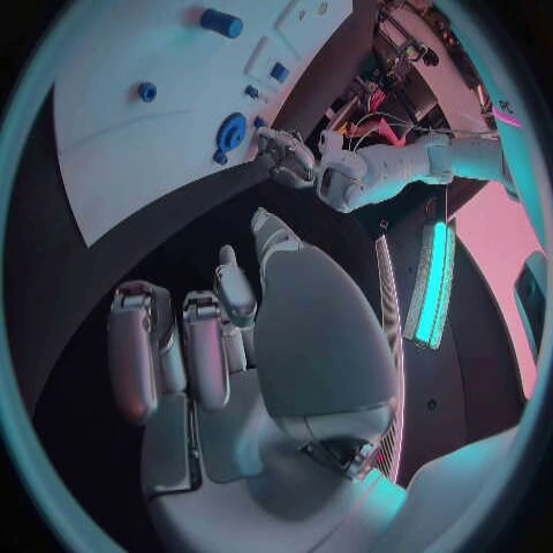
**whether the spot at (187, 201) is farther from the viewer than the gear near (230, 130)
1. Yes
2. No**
1

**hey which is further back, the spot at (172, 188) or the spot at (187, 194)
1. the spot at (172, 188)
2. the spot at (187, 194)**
2

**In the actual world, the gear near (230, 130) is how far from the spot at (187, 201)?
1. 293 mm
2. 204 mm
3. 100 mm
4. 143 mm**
4

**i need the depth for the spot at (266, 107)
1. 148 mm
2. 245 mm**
2

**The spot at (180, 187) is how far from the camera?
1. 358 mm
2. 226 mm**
2

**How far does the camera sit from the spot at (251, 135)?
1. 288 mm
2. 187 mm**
1

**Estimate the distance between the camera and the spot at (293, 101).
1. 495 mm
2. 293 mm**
2

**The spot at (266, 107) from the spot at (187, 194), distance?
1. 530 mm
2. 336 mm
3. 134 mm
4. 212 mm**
4

